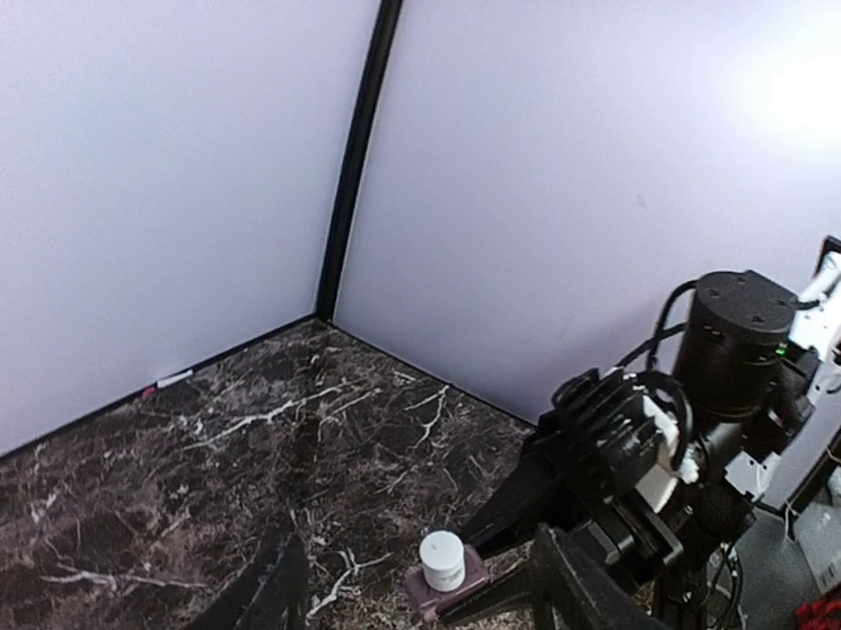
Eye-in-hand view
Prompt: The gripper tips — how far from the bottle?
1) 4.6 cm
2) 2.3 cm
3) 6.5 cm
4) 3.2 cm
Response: 3

